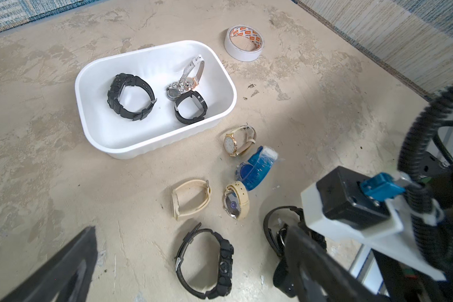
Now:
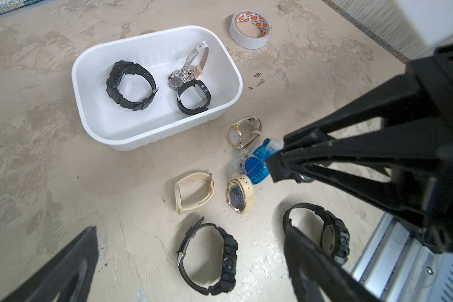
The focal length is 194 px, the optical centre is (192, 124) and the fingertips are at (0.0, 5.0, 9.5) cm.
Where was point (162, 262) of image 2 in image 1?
[160, 268]
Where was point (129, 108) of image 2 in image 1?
[129, 118]
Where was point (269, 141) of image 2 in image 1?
[263, 149]
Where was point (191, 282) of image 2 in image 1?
[189, 287]
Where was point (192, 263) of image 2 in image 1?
[189, 268]
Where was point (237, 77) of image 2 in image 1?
[231, 88]
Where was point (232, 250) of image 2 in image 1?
[228, 254]
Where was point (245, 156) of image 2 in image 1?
[241, 164]
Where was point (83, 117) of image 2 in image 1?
[86, 126]
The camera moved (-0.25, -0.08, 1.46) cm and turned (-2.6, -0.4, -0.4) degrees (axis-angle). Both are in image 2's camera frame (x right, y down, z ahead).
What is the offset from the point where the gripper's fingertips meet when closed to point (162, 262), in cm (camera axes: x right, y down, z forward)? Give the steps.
In image 1: (160, 268)
Lens distortion: small
Without the rotation = (160, 268) rotated by (2.6, 0.4, 0.4) degrees = (161, 254)
Parallax in y = 254 - 262 = -8 px, too small to triangulate
Depth by eye ≈ 25.3 cm
Right of the camera ≈ -3.9 cm
Down from the camera ≈ 16.9 cm
Offset = (right, down, depth) - fingertips = (-3.9, 16.9, 25.3) - (0.0, 5.0, 9.5) = (-3.9, 11.9, 15.8) cm
If I closed now, would that point be between the fingertips? no
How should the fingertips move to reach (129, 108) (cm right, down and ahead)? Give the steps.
In image 1: (129, 118)
Lens distortion: small
Without the rotation = (129, 118) rotated by (2.6, 0.4, 0.4) degrees = (130, 109)
Parallax in x = 130 - 129 = 1 px, too small to triangulate
Depth by eye ≈ 32.1 cm
Right of the camera = (x - centre x) * depth / focal length = (129 - 192) * 32.1 / 194 = -10.4 cm
Down from the camera = (y - centre y) * depth / focal length = (108 - 124) * 32.1 / 194 = -2.6 cm
Offset = (right, down, depth) - fingertips = (-10.4, -2.6, 32.1) - (0.0, 5.0, 9.5) = (-10.4, -7.6, 22.6) cm
If I closed now, would that point be between the fingertips? no
